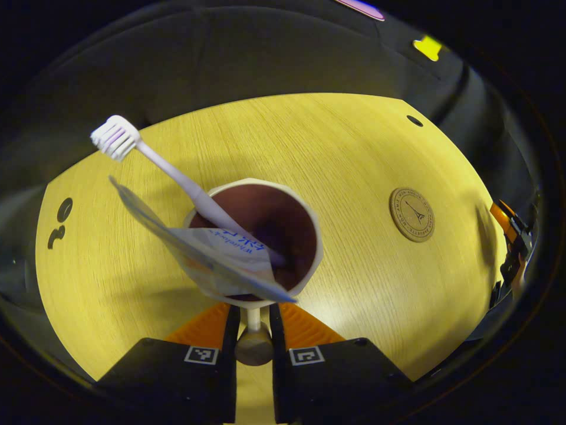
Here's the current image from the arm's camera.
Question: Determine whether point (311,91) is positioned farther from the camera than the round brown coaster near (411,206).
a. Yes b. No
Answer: a

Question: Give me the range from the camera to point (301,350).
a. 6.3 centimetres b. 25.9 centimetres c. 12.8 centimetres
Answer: a

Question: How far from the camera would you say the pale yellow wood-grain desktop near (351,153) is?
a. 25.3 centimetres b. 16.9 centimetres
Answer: a

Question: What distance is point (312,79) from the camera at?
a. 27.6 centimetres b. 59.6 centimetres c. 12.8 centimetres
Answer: a

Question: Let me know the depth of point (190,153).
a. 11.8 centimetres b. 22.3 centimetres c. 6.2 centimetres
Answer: b

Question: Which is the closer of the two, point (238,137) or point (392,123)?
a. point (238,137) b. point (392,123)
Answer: a

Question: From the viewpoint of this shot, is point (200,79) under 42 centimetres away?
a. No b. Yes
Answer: b

